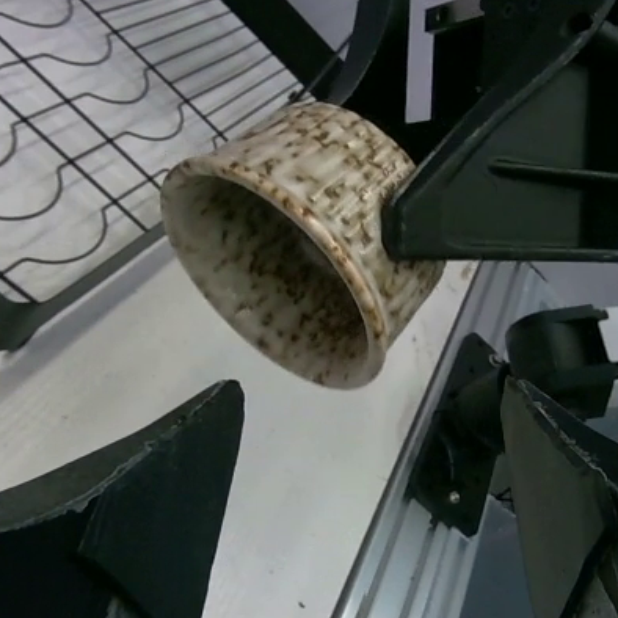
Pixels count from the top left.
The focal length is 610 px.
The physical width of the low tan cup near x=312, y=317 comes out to 5.8 centimeters.
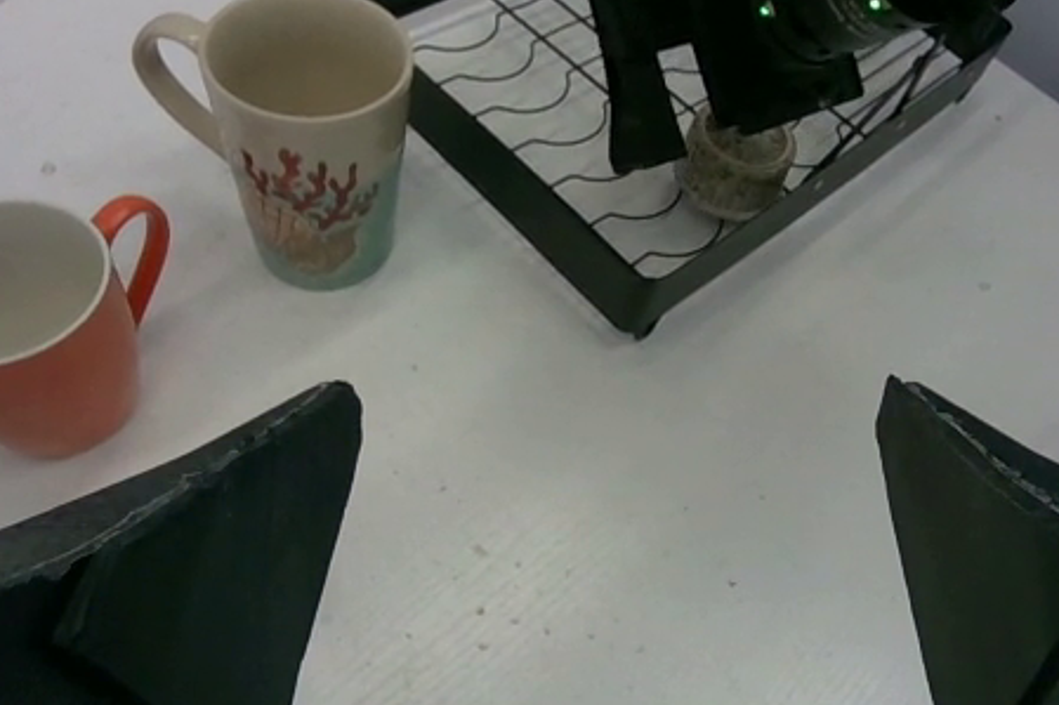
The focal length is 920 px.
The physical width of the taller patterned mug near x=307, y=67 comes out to 10.0 centimeters.
